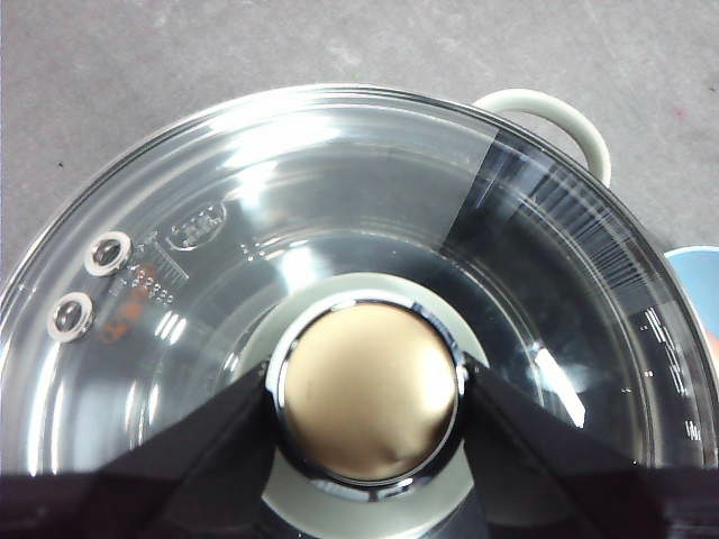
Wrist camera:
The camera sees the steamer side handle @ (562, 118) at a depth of 9.0 in.
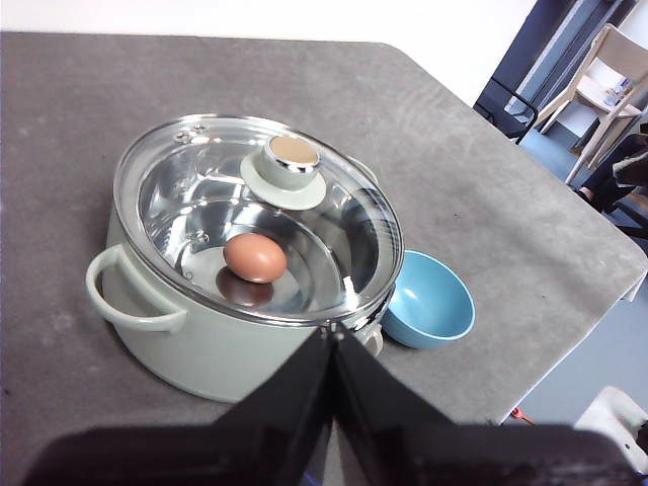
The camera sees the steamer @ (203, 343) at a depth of 12.5 in.
